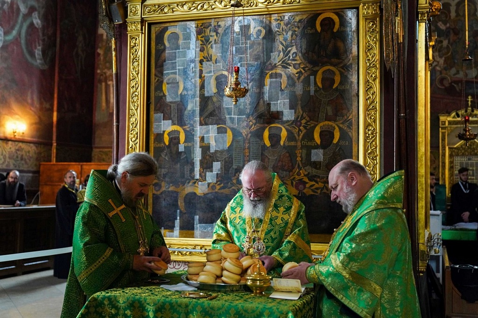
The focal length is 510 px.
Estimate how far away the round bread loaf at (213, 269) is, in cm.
281.2
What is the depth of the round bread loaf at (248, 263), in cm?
285.5
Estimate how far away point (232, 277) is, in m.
2.746
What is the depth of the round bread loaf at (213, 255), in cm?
289.3
